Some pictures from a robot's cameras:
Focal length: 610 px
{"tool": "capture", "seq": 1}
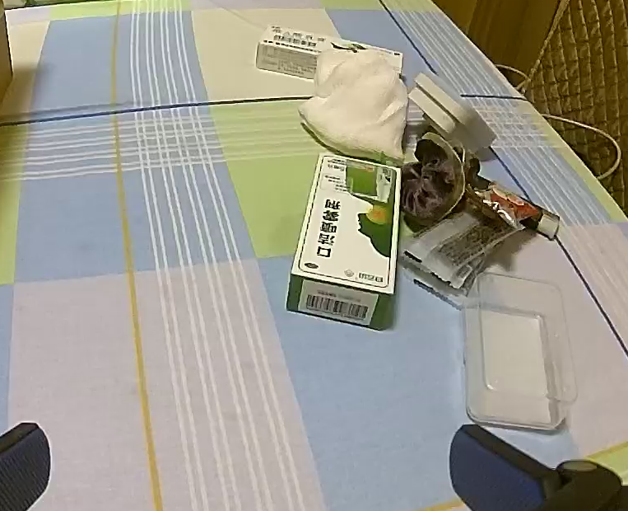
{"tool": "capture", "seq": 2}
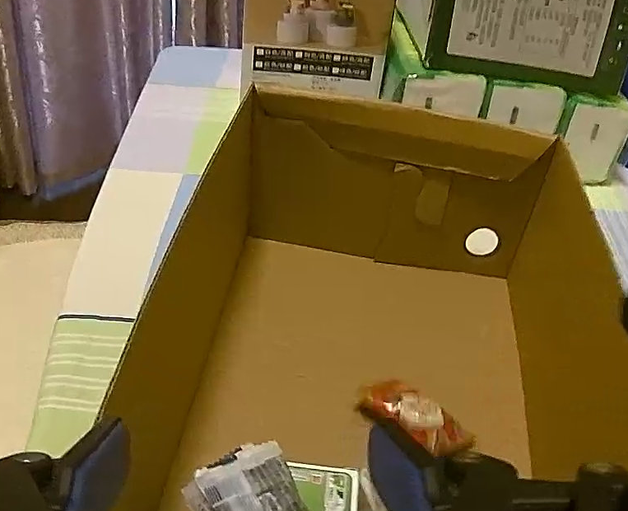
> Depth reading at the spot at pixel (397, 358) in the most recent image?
~398 millimetres
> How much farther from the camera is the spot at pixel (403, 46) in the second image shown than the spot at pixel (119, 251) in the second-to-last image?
194 millimetres
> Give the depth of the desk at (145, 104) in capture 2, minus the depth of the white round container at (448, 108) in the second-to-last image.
170 millimetres
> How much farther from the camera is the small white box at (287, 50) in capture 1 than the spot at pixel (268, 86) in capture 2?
123 millimetres
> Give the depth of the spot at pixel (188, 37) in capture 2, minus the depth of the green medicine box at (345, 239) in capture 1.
1144 millimetres
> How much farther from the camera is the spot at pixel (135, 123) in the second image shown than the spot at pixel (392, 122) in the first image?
131 millimetres
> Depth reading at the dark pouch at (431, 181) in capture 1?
~387 millimetres
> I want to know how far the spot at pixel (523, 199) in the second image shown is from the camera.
~418 millimetres
